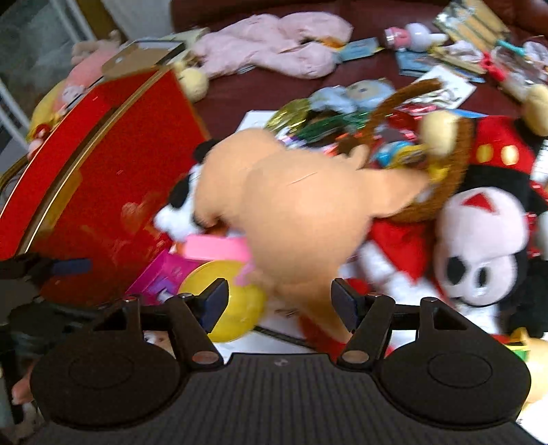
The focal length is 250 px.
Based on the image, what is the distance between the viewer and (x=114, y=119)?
252 millimetres

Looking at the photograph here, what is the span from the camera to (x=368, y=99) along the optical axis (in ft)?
1.171

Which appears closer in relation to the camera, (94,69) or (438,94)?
(438,94)

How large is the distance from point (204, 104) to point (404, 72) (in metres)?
0.562

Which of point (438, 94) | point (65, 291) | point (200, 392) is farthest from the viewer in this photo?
point (438, 94)

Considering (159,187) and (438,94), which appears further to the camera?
(438,94)

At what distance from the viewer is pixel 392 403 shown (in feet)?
0.133

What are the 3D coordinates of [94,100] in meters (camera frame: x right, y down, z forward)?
(-0.398, -0.264, 0.389)

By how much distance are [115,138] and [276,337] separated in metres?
0.312

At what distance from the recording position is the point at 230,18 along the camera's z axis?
0.899 m

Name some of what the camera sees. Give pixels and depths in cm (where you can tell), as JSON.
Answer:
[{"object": "yellow bowl", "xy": [243, 306]}, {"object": "tan plush", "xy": [301, 208]}, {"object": "Mickey plush", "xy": [480, 239]}, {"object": "red cardboard box", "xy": [102, 178], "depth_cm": 26.4}, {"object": "brown basket", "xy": [441, 164]}]

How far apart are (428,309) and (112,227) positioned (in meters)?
0.363

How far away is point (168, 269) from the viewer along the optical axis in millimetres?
361

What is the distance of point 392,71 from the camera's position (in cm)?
56.7

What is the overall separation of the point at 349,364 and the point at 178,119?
0.405 metres

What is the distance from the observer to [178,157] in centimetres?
38.5

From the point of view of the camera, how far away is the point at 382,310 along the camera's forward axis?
82 millimetres

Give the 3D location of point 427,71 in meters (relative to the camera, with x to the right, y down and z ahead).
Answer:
(0.374, -0.392, 0.490)
